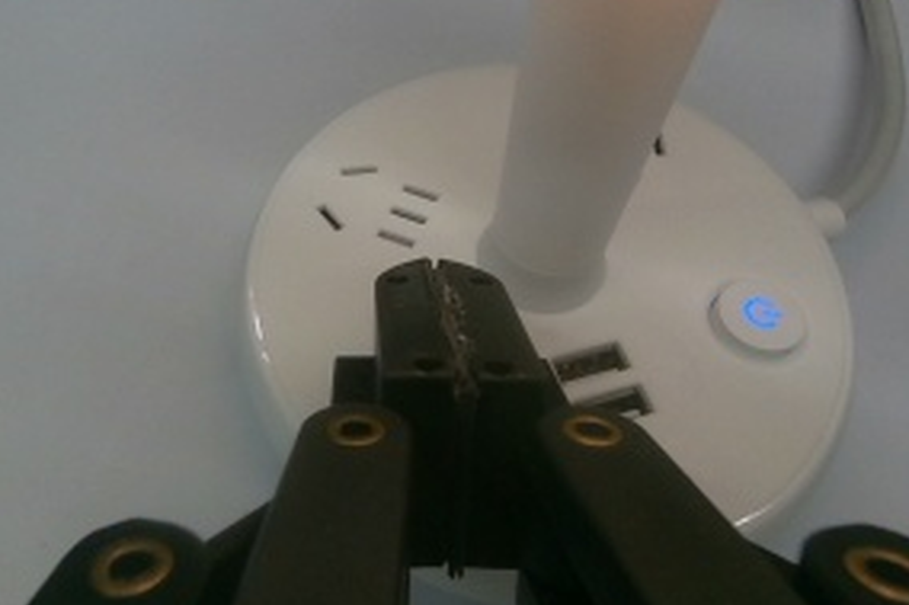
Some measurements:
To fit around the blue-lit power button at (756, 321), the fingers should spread 1.6 cm.
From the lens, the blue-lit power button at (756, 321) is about 12.4 cm away.
